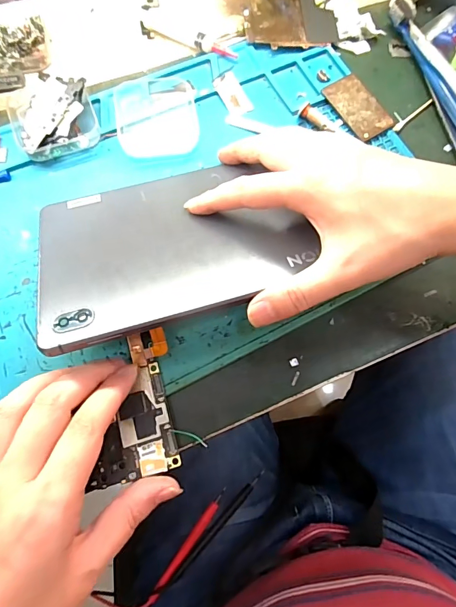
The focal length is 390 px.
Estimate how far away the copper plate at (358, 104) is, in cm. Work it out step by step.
Edge pixels: (336, 81), (379, 134)
Actual span ≈ 5.8 cm
Span in the image = sqrt((379 - 336)^2 + (134 - 81)^2) = 68 px
Distance from the camera = focal length * actual span / span in the image = 390 * 5.8 / 68 = 33.3 cm
